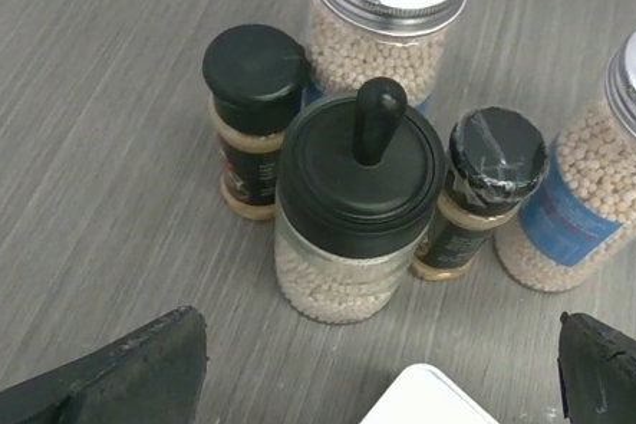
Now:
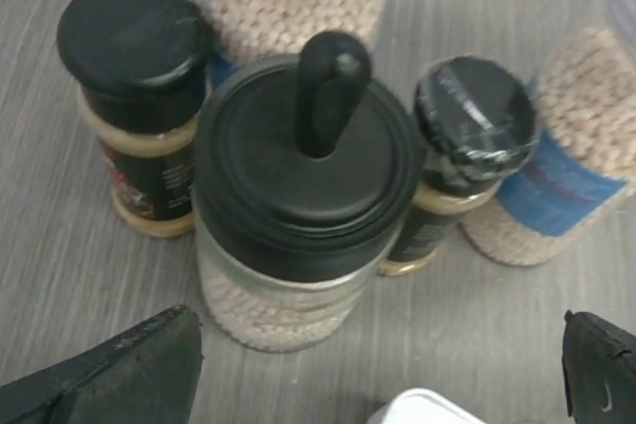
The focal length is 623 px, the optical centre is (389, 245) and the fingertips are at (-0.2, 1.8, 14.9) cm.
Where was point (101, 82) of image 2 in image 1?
[226, 94]
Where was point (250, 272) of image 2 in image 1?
[309, 245]
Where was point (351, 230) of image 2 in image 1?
[385, 220]
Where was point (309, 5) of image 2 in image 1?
[382, 56]
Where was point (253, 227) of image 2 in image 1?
[314, 209]
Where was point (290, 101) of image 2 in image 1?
[351, 123]
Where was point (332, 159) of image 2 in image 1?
[377, 168]
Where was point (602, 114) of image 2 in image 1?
[607, 166]
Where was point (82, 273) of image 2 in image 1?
[188, 237]
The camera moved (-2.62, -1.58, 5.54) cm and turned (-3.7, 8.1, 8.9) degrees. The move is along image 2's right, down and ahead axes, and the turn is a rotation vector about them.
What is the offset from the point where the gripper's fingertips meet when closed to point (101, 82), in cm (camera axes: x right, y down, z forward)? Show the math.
Match in image 1: (226, 94)
Lens distortion: small
Without the rotation = (226, 94) rotated by (3.7, -8.1, -8.9) degrees = (97, 78)
Shift in x = 97 - 101 = -4 px, too small to triangulate
Depth ~ 16.5 cm
Right of the camera = (x - centre x) * depth / focal length = (101 - 389) * 16.5 / 623 = -7.6 cm
Down from the camera = (y - centre y) * depth / focal length = (82 - 245) * 16.5 / 623 = -4.3 cm
From the fingertips = (right, down, depth) - fingertips = (-7.6, -4.3, 16.5) - (-0.2, 1.8, 14.9) = (-7.4, -6.1, 1.6) cm
Is that point where the fingertips would close? no
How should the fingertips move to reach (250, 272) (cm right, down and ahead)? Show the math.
Match in image 1: (309, 245)
Lens distortion: small
Without the rotation = (309, 245) rotated by (3.7, -8.1, -8.9) degrees = (215, 224)
Shift in y = 224 - 272 = -48 px
Pixels from centre = 224 - 245 = -21 px
Depth = (focal length * move down - pixels from centre * move ahead) / shift = (623 * (-1.58) - (-21) * 5.54) / (-48) = (-984.34 - (-116.34)) / (-48) = -868 / (-48) = 18.1 cm
Right of the camera = (x - centre x) * depth / focal length = (250 - 389) * 18.1 / 623 = -4.0 cm
Down from the camera = (y - centre y) * depth / focal length = (272 - 245) * 18.1 / 623 = 0.8 cm
From the fingertips = (right, down, depth) - fingertips = (-4.0, 0.8, 18.1) - (-0.2, 1.8, 14.9) = (-3.8, -1.0, 3.2) cm
Is that point where the fingertips would close? no
